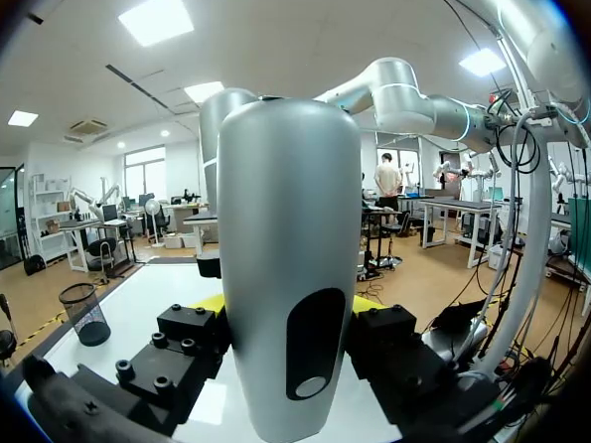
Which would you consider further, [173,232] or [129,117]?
[173,232]

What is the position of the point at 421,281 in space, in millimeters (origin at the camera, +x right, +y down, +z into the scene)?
(1339, 640, 1873)

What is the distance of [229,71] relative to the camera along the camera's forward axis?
2.187 metres

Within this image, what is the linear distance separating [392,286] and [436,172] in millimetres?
1942

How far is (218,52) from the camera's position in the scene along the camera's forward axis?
1689 millimetres

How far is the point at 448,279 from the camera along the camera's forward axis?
1.774 metres

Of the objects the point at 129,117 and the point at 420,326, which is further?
the point at 129,117

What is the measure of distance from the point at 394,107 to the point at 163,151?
606.0cm

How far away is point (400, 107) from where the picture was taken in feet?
1.198

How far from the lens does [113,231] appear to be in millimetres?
2378

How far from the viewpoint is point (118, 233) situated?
262.7 cm

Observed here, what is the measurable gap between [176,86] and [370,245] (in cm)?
375.1

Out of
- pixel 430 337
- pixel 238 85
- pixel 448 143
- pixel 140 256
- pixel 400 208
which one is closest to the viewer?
pixel 430 337

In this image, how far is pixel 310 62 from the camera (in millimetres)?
2160

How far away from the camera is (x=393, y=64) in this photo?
0.333 metres

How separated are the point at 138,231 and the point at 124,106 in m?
3.576

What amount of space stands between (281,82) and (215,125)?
3.192 meters

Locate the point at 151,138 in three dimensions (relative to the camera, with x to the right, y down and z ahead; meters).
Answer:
(-3.602, -2.077, 4.060)

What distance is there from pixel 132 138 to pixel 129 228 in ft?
9.005

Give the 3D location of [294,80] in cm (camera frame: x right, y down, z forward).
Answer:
(-0.1, -214.3, 268.9)

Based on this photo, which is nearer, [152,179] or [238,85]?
[238,85]

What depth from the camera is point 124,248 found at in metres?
2.536

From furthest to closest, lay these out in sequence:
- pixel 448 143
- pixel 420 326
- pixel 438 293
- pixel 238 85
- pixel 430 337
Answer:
pixel 448 143 → pixel 238 85 → pixel 438 293 → pixel 420 326 → pixel 430 337
